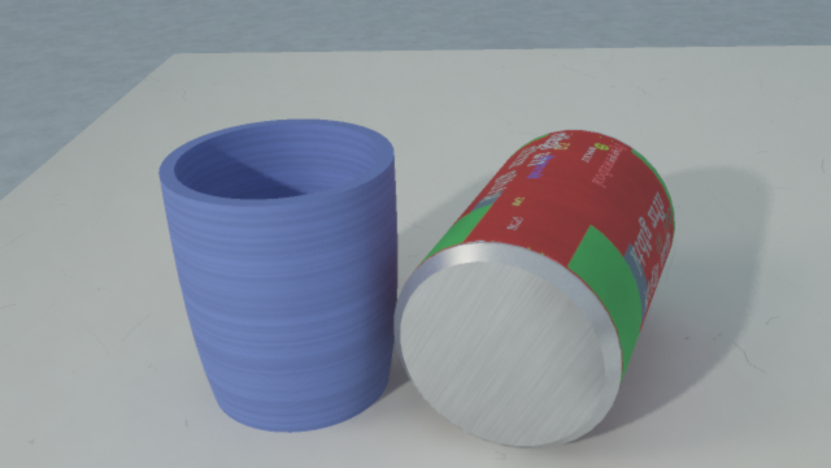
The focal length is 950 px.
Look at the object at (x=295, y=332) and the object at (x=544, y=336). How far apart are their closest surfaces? About 0.007 m
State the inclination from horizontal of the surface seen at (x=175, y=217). About 89 degrees
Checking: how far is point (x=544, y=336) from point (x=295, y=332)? About 0.078 m
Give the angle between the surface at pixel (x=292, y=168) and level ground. About 89 degrees
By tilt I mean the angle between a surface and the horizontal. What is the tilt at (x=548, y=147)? About 14 degrees
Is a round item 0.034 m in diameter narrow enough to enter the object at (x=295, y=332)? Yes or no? Yes
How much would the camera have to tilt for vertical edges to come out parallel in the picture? About 26 degrees
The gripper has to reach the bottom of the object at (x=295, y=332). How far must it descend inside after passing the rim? About 0.084 m
